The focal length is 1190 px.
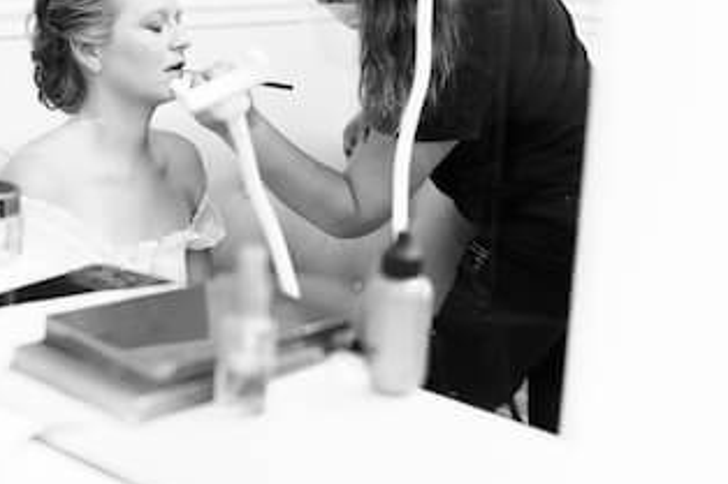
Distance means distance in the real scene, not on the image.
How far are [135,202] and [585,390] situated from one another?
46 cm

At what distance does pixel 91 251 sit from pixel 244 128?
0.19m

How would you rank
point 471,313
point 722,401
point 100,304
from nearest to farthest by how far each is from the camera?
point 722,401 < point 471,313 < point 100,304

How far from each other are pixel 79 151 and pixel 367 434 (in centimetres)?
35

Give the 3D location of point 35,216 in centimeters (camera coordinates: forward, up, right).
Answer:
(104, 2, -29)

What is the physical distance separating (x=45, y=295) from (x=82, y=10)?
250 millimetres

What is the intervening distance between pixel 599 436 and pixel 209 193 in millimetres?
399

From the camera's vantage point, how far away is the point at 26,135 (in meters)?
1.02

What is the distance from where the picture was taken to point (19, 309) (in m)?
1.04

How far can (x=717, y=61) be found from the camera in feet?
2.04

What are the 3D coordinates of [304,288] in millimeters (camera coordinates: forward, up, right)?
(914, -35, -45)

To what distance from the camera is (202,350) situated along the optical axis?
2.96 feet

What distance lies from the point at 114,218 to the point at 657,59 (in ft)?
1.80

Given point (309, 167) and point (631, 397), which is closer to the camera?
point (631, 397)

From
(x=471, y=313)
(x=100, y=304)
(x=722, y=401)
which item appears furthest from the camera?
(x=100, y=304)

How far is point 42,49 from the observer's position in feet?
3.28

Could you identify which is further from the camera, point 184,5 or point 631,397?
point 184,5

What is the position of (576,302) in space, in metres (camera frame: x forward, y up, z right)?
(0.74, -0.04, 0.13)

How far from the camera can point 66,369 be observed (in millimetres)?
947

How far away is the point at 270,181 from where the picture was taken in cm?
94

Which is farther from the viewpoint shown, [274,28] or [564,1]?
[274,28]

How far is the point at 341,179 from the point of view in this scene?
91 centimetres

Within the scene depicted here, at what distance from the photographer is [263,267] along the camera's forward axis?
928 millimetres
